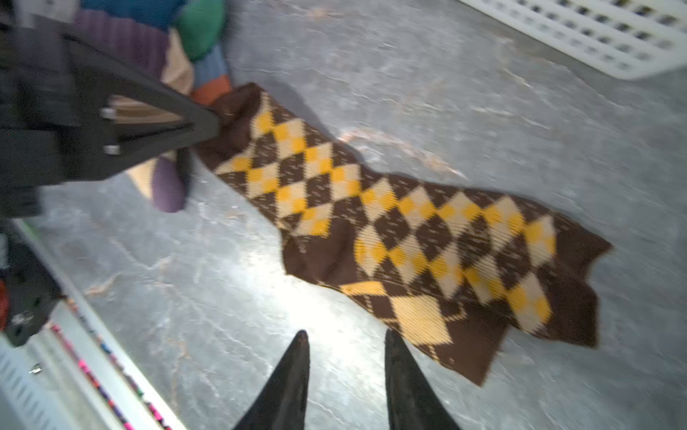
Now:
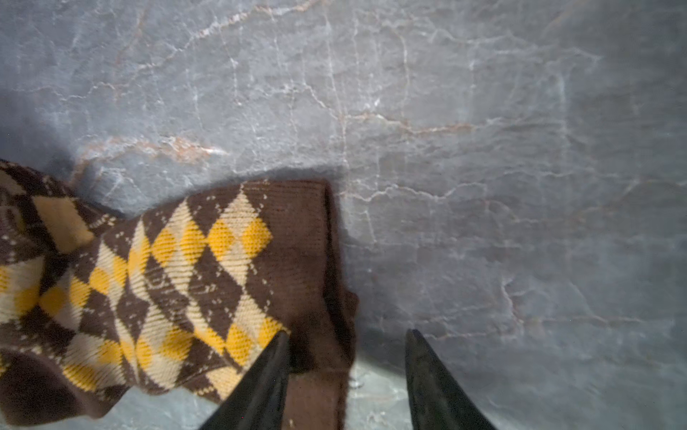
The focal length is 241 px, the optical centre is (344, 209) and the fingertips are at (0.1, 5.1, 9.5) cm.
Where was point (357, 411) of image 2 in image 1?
[497, 362]
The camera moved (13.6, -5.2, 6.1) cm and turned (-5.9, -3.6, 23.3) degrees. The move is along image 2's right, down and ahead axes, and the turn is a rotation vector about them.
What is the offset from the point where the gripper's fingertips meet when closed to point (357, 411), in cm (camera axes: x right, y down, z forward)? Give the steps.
Match in image 1: (497, 362)
Lens distortion: small
Corrected for the turn = (497, 362) rotated by (5.9, 3.6, -23.3) degrees = (556, 262)
Disparity in x = 556 - 357 = 199 px
Pixels from centre = 556 - 344 = 212 px
Depth = (focal length * move right - pixels from centre * move ahead) / disparity = (241 * 13.6 - 212 * 6.1) / 199 = (3277.6 - 1293.2) / 199 = 1984.4 / 199 = 10.0 cm
Right of the camera ≈ 0.5 cm
Down from the camera ≈ 7.8 cm
From the fingertips = (right, down, depth) - fingertips = (0.5, 7.8, 10.0) - (0.1, 5.1, 9.5) = (0.4, 2.7, 0.5) cm
Between the fingers? no
